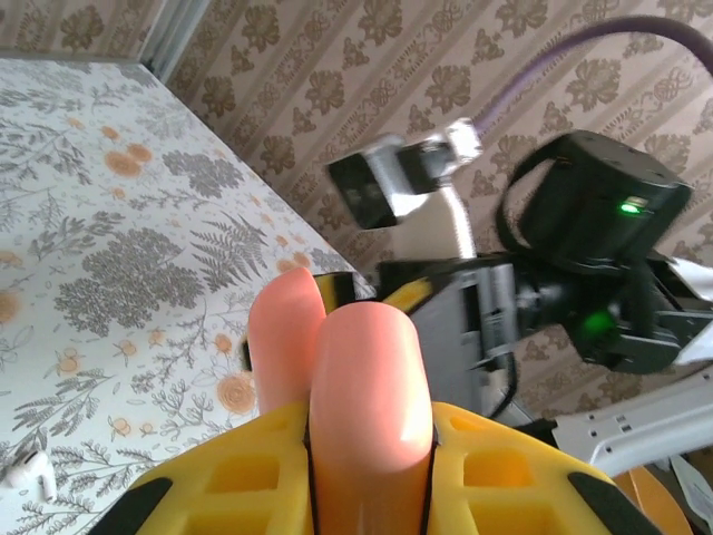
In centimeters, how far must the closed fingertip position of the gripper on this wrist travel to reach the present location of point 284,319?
3.0

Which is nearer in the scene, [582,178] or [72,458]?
[582,178]

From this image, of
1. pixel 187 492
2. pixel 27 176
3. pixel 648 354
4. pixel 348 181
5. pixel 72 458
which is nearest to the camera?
pixel 187 492

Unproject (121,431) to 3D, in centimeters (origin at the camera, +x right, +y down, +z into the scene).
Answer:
(-17.9, 12.3, 32.2)

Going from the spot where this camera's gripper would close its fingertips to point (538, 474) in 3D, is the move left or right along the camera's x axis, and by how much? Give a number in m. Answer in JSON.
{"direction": "right", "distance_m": 0.026}

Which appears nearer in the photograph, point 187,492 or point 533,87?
point 187,492

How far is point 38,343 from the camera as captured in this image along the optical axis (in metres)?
0.323

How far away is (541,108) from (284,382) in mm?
643

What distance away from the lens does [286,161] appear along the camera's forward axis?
0.754m

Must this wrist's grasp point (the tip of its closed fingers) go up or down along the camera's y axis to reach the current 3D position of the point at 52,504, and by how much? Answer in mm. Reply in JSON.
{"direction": "down", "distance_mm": 114}

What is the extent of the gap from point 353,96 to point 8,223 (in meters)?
0.485

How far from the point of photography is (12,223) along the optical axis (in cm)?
36.9

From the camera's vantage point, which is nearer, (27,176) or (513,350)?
(513,350)

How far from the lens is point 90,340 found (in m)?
0.350

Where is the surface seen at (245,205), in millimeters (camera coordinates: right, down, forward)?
(-165, -90, 623)

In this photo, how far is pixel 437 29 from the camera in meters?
0.614

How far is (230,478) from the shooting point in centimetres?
7.1

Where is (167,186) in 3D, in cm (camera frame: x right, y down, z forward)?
(-24.0, -10.1, 53.7)

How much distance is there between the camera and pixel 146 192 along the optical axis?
1.653 feet

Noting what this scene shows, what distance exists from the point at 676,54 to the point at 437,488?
0.699 metres

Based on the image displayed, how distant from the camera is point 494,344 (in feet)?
0.608

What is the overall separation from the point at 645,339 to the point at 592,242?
3.11 inches

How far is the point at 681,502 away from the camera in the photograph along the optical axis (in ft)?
3.707

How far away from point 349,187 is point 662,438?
1.309 feet

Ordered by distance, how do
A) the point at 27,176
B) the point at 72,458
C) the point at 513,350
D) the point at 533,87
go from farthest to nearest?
the point at 533,87 > the point at 27,176 > the point at 72,458 > the point at 513,350

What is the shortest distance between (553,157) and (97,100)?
568 millimetres

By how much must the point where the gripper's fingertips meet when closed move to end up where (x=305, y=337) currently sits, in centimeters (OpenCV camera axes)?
(-1.4, -1.9, 0.1)
